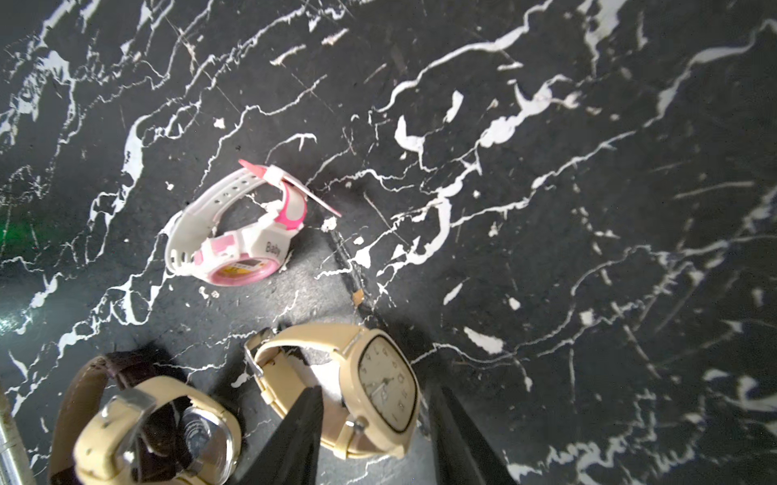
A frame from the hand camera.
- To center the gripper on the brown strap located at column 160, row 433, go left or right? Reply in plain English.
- The brown strap located at column 160, row 433? left.
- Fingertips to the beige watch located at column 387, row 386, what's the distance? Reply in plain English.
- roughly 0.2 inches
